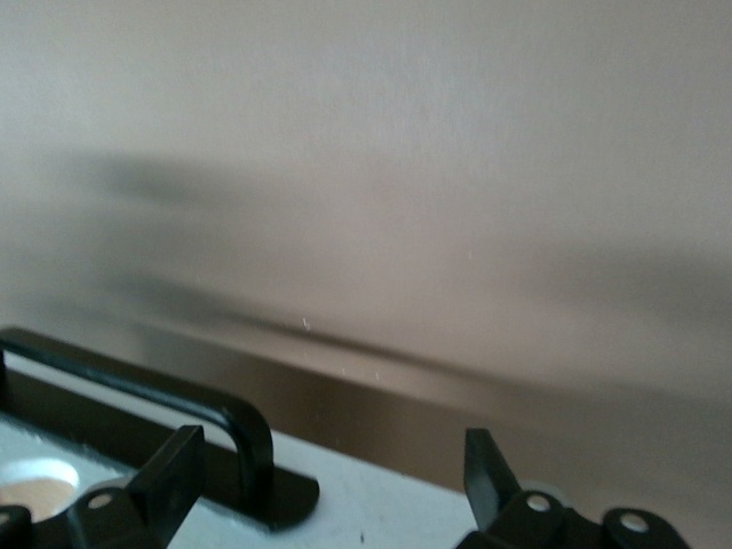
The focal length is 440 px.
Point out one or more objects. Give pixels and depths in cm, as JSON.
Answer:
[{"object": "panel", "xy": [376, 503], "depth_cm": 18.2}]

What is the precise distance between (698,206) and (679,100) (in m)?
0.053

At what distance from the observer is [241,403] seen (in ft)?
0.606

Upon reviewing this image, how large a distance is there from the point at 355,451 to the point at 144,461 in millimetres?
160

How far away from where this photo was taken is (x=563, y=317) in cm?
25.3

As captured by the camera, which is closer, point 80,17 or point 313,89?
point 313,89

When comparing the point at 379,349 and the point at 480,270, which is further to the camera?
the point at 379,349

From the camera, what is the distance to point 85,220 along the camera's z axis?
1.238ft

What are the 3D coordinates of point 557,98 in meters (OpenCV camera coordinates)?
(0.100, -0.094, 0.232)

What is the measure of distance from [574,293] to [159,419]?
235 millimetres

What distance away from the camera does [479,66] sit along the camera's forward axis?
24.3cm

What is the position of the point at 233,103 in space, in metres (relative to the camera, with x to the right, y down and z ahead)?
(-0.093, -0.119, 0.302)

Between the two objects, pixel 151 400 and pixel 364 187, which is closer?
pixel 151 400

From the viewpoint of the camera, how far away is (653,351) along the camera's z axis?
23.9 centimetres

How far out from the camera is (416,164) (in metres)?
0.266

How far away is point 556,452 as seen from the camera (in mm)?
269

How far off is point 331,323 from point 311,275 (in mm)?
36

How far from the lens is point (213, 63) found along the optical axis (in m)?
0.302
